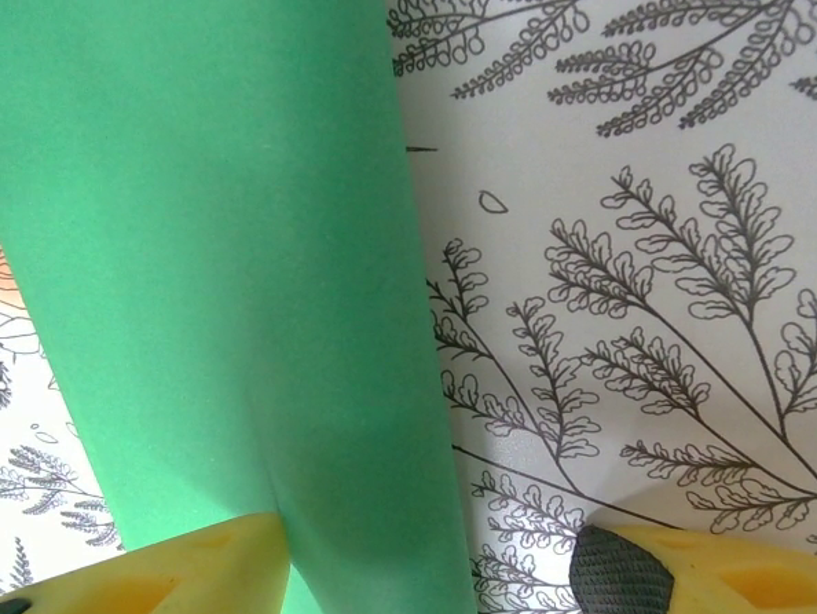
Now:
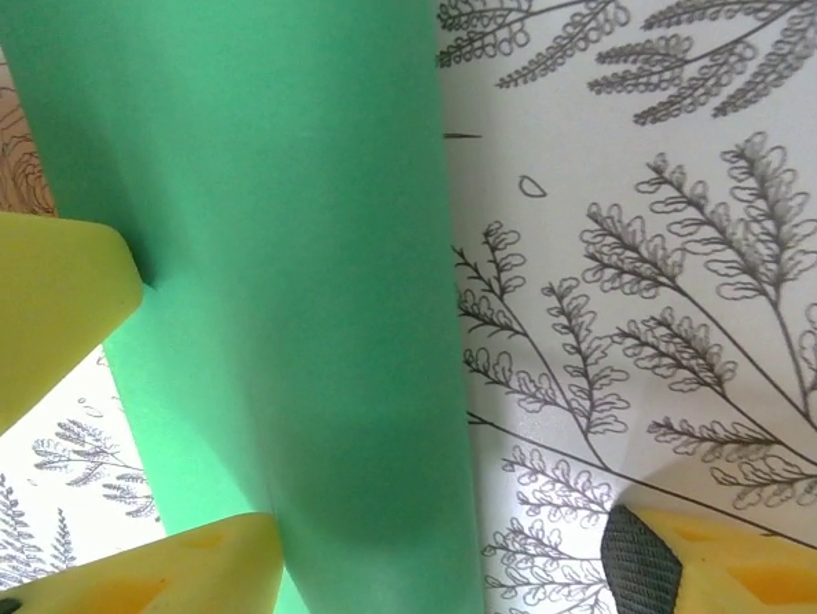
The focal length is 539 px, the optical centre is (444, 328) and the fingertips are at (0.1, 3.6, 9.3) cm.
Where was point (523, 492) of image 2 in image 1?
[494, 517]
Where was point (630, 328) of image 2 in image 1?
[599, 349]
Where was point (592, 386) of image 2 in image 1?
[561, 409]
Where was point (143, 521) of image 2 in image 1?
[104, 549]
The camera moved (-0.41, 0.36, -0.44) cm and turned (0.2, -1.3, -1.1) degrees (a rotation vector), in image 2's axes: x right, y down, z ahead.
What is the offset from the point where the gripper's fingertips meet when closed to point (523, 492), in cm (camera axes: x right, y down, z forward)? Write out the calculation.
In image 1: (494, 517)
Lens distortion: small
With the camera's turn undone = (494, 517) rotated by (-0.2, 1.3, 1.1) degrees = (503, 521)
Disparity in y = 521 - 492 = 29 px
Pixels from centre = 521 - 328 = 193 px
Depth = (focal length * move down - pixels from centre * move ahead) / disparity = (539 * 0.36 - 193 * (-0.44)) / 29 = (194.04 - (-84.92)) / 29 = 278.96 / 29 = 9.6 cm
Right of the camera = (x - centre x) * depth / focal length = (523 - 444) * 9.6 / 539 = 1.4 cm
Down from the camera = (y - centre y) * depth / focal length = (492 - 328) * 9.6 / 539 = 2.9 cm
From the fingertips = (right, down, depth) - fingertips = (1.4, 2.9, 9.6) - (0.1, 3.6, 9.3) = (1.3, -0.7, 0.3) cm
Between the fingers? maybe
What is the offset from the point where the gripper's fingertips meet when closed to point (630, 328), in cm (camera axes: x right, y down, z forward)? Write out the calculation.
In image 1: (599, 349)
Lens distortion: small
With the camera's turn undone = (599, 349) rotated by (-0.2, 1.3, 1.1) degrees = (612, 354)
Disparity in y = 354 - 328 = 26 px
Pixels from centre = 354 - 328 = 26 px
Depth = (focal length * move down - pixels from centre * move ahead) / disparity = (539 * 0.36 - 26 * (-0.44)) / 26 = (194.04 - (-11.44)) / 26 = 205.48 / 26 = 7.9 cm
Right of the camera = (x - centre x) * depth / focal length = (630 - 444) * 7.9 / 539 = 2.7 cm
Down from the camera = (y - centre y) * depth / focal length = (328 - 328) * 7.9 / 539 = 0.0 cm
From the fingertips = (right, down, depth) - fingertips = (2.7, 0.0, 7.9) - (0.1, 3.6, 9.3) = (2.6, -3.6, -1.4) cm
Between the fingers? no
